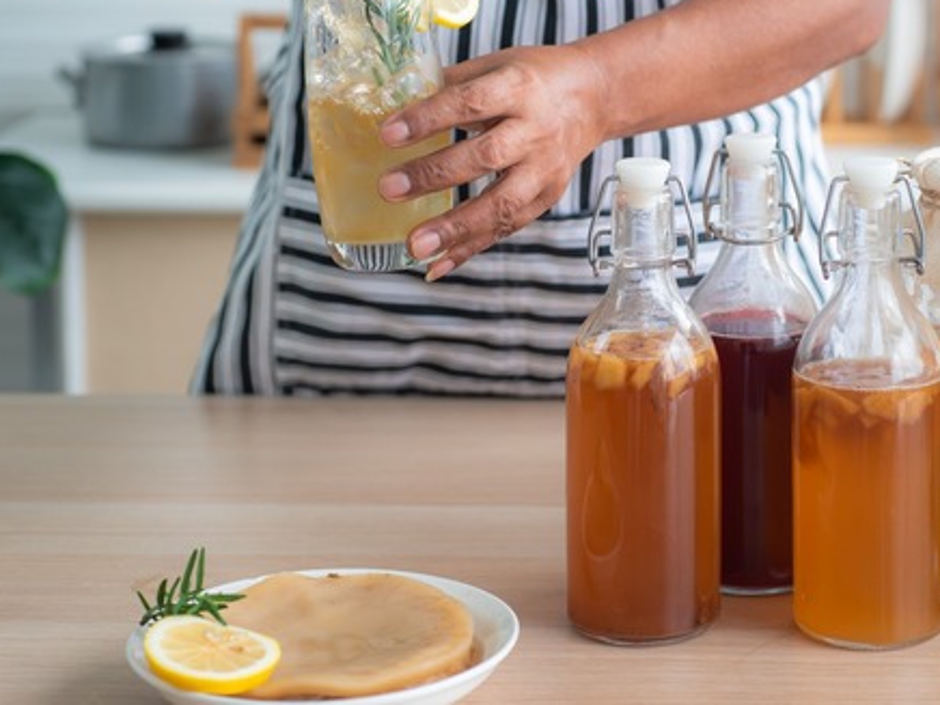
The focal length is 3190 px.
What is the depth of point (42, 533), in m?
2.101
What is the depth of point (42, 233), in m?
3.523
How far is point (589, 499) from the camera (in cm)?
191.1
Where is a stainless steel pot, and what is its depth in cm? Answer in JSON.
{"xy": [158, 91], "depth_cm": 367.7}
